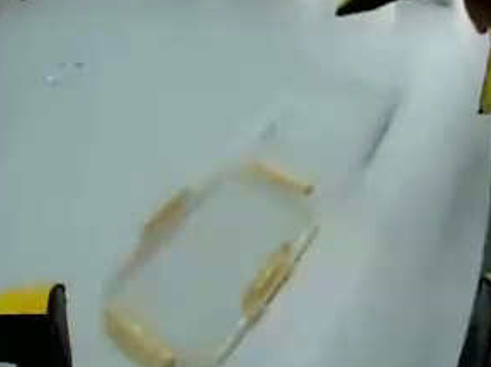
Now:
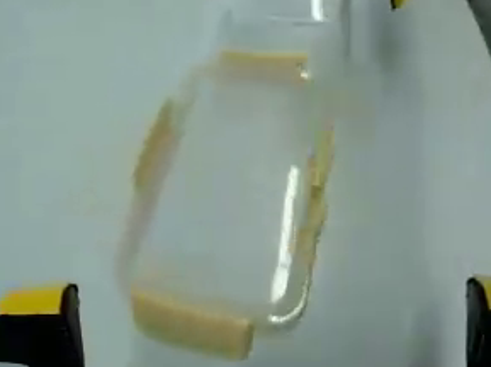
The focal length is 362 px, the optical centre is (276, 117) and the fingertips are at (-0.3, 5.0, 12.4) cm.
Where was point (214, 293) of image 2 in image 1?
[162, 330]
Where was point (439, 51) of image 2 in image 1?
[438, 207]
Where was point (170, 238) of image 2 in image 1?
[149, 288]
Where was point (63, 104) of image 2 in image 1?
[120, 152]
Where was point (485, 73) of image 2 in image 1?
[475, 232]
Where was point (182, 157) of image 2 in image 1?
[183, 234]
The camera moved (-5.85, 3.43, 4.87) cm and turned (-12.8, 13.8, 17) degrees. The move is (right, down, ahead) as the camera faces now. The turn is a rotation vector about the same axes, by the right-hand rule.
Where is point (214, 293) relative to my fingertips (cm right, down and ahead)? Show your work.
Match in image 1: (162, 330)
Lens distortion: noticeable, but triangulation still works here
Corrected for the turn = (162, 330) rotated by (12.8, -13.8, -17) degrees = (134, 281)
Shift in x = 134 - 214 = -80 px
Pixels from centre = 134 - 276 = -142 px
Depth = (focal length · move right - pixels from centre · move ahead) / shift = (362 · (-5.85) - (-142) · 4.87) / (-80) = (-2117.7 - (-691.54)) / (-80) = -1426.16 / (-80) = 17.8 cm
Right of the camera ≈ -3.4 cm
Down from the camera ≈ 9.5 cm
From the fingertips = (right, down, depth) - fingertips = (-3.4, 9.5, 17.8) - (-0.3, 5.0, 12.4) = (-3.1, 4.5, 5.4) cm
Would the fingertips close on that exact spot? no
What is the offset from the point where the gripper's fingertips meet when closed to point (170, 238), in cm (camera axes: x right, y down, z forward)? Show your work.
Match in image 1: (149, 288)
Lens distortion: noticeable, but triangulation still works here
Corrected for the turn = (149, 288) rotated by (12.8, -13.8, -17) degrees = (106, 251)
Shift in x = 106 - 170 = -64 px
Pixels from centre = 106 - 276 = -170 px
Depth = (focal length · move right - pixels from centre · move ahead) / shift = (362 · (-5.85) - (-170) · 4.87) / (-64) = (-2117.7 - (-827.9)) / (-64) = -1289.8 / (-64) = 20.2 cm
Right of the camera ≈ -6.3 cm
Down from the camera ≈ 7.3 cm
From the fingertips = (right, down, depth) - fingertips = (-6.3, 7.3, 20.2) - (-0.3, 5.0, 12.4) = (-6.0, 2.3, 7.8) cm
Would the fingertips close on that exact spot? no
